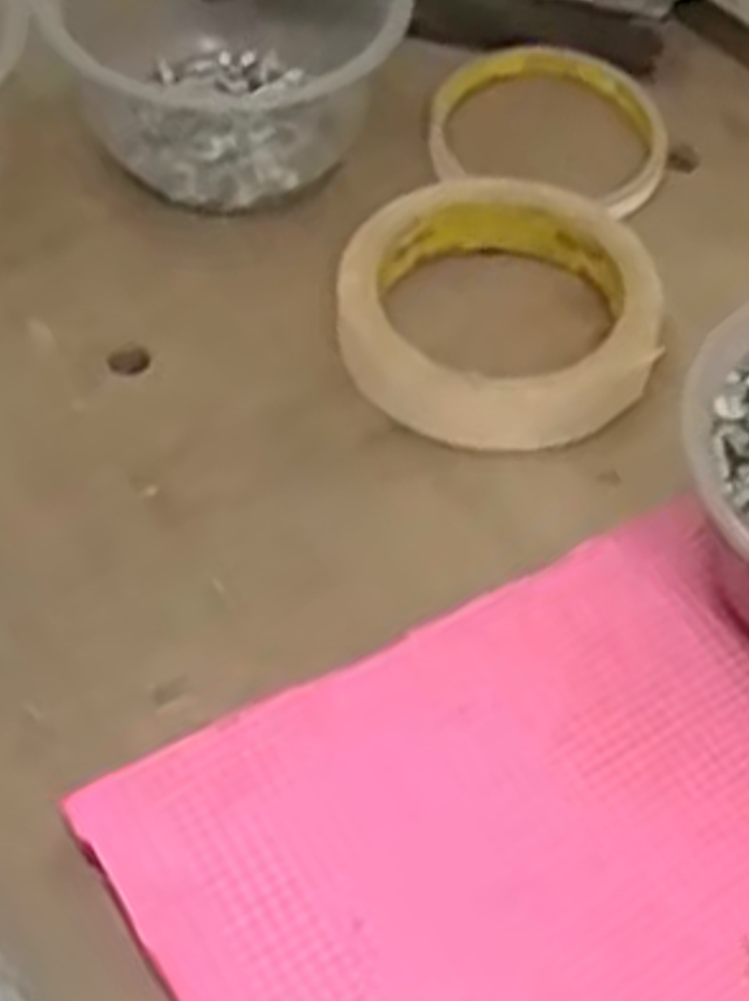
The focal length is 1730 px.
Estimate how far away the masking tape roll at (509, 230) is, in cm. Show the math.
Endpoints: (335, 315), (664, 315)
Physical size ~ 10.2 cm
Size in the image = 664 - 335 = 329 px
Distance from the camera = focal length * physical size / size in the image = 1730 * 10.2 / 329 = 53.6 cm
